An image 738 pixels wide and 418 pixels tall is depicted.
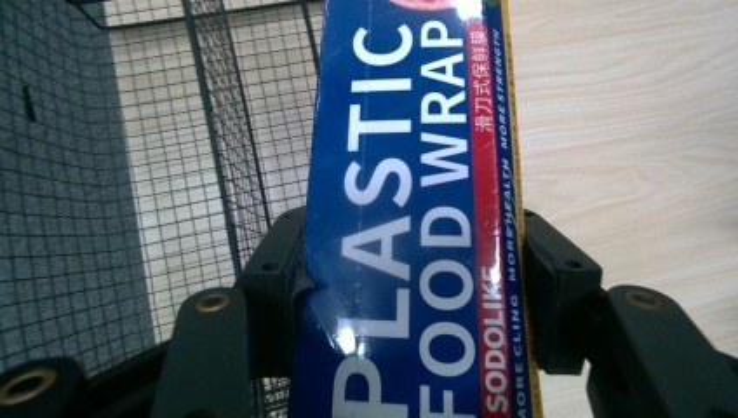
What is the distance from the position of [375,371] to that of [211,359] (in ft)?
0.107

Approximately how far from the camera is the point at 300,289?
0.265 feet

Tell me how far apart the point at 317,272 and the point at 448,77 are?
56 mm

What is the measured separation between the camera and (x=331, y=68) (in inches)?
3.81

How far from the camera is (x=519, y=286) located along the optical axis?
0.079 m

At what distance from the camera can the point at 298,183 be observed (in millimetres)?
355

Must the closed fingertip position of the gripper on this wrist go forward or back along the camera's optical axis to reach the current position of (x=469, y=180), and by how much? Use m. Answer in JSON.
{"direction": "back", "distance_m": 0.029}

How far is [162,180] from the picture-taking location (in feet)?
1.126

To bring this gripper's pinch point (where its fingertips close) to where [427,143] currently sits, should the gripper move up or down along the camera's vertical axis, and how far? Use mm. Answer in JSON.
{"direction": "up", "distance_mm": 23}

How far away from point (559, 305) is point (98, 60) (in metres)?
0.430

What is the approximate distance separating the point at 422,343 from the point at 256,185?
0.300m

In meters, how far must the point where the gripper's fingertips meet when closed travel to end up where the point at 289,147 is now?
0.267

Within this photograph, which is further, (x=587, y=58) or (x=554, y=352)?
(x=587, y=58)

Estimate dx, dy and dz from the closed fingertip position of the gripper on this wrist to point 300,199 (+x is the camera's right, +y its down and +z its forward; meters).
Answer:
(-0.074, -0.017, 0.241)

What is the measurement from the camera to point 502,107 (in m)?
0.089

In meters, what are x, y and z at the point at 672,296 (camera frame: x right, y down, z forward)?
(0.307, 0.089, 0.379)

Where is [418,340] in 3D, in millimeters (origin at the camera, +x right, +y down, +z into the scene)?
(10, 27, 76)

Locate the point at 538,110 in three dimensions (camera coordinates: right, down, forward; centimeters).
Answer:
(17.3, -10.1, 38.4)

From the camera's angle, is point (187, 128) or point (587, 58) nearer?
point (187, 128)

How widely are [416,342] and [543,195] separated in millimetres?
344

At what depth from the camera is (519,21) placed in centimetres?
39.2

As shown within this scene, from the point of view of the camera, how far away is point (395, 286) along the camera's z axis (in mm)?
80

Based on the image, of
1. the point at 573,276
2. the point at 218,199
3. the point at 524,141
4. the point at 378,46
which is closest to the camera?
the point at 573,276

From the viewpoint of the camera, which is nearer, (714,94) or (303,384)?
(303,384)

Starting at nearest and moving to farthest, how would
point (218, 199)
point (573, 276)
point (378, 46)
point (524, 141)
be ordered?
point (573, 276)
point (378, 46)
point (218, 199)
point (524, 141)

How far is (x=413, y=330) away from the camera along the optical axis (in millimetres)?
77

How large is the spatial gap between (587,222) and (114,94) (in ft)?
1.547
